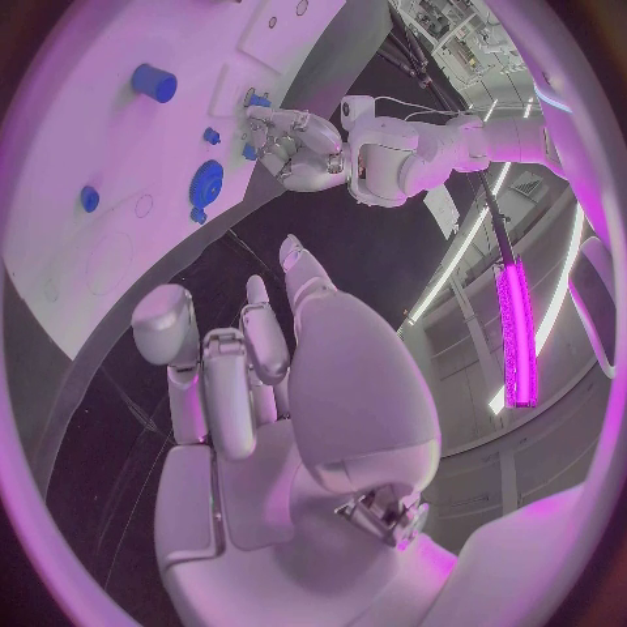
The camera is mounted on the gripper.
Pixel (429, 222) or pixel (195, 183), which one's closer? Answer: Pixel (195, 183).
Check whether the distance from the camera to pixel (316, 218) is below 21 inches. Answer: No.
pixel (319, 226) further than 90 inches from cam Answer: No.
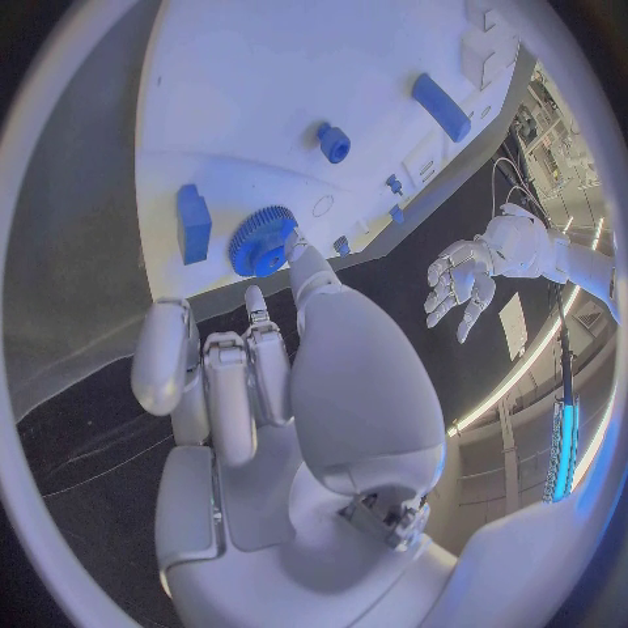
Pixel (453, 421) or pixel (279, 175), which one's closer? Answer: Pixel (279, 175).
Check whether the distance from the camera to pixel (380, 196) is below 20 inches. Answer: Yes.
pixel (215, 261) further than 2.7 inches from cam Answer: Yes.
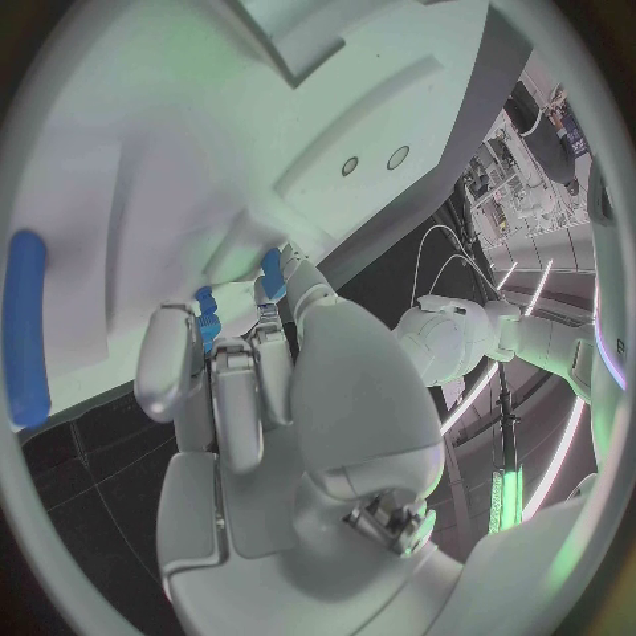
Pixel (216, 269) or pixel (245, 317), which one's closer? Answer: Pixel (216, 269).
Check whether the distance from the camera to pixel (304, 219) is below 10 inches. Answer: Yes.
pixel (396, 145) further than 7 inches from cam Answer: No.
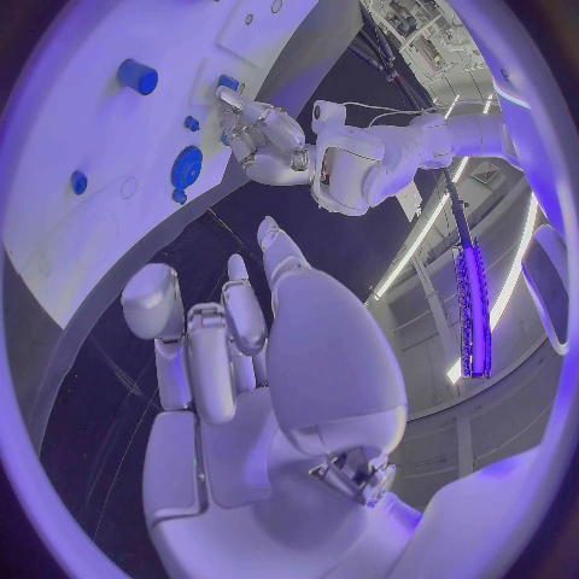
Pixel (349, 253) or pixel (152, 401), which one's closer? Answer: Pixel (152, 401).
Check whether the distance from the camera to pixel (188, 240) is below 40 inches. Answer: Yes.
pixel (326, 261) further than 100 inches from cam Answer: No.
